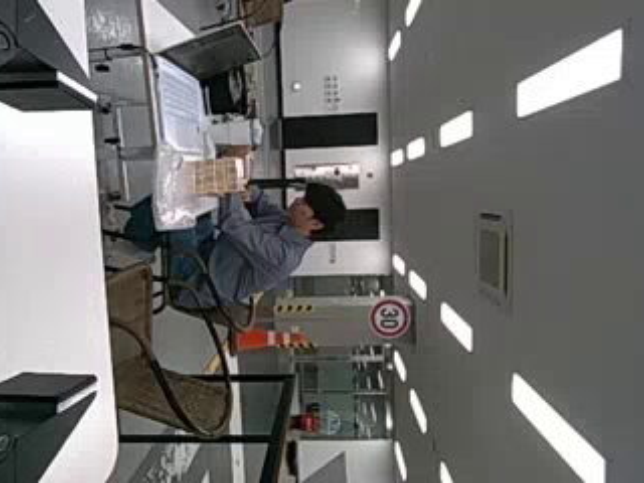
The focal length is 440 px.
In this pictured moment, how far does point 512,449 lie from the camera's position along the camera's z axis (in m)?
4.094

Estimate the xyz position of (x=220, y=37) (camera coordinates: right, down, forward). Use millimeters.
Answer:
(-265, -532, 1114)

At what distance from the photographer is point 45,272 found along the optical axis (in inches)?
18.58

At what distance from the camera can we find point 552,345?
332.2 cm

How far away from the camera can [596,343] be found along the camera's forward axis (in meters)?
2.774

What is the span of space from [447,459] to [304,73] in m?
6.371

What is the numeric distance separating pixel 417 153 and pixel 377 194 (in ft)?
3.528

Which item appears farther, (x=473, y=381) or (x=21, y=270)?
(x=473, y=381)

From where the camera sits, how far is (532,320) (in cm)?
360.9

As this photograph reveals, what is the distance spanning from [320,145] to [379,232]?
1.857 meters

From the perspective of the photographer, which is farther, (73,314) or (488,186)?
(488,186)

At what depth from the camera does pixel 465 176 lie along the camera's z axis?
16.177 ft

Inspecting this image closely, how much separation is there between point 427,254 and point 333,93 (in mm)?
3117

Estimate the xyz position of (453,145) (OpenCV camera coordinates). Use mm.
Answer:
(1553, -1138, 5285)

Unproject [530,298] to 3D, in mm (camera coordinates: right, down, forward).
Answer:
(1664, 461, 3613)

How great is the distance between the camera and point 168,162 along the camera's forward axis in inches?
43.26

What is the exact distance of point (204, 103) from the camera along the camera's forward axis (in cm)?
157.6

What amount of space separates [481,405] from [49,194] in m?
5.115

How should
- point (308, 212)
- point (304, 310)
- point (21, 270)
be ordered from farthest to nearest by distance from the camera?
1. point (304, 310)
2. point (308, 212)
3. point (21, 270)

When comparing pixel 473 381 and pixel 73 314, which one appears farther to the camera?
pixel 473 381

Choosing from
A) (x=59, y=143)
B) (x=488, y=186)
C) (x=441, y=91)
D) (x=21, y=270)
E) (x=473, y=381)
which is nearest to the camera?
(x=21, y=270)

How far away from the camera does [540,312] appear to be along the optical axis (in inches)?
136.89

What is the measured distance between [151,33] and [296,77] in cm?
667.7
